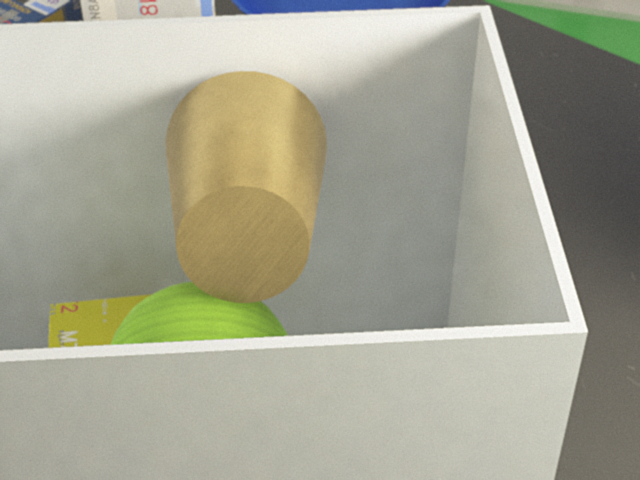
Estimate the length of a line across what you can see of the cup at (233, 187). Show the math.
True size ≈ 6.5 cm
Endpoints: (170, 187), (320, 187)
Size in the image = 320 − 170 = 150 px
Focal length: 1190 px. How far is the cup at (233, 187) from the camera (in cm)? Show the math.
Depth = focal length × true size ÷ size in the image = 1190 × 6.5 ÷ 150 = 51.6 cm
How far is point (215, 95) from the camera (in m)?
0.54
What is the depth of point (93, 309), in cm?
60.1
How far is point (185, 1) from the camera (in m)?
0.62
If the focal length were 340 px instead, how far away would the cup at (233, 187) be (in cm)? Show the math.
Depth = focal length × true size ÷ size in the image = 340 × 6.5 ÷ 150 = 14.7 cm
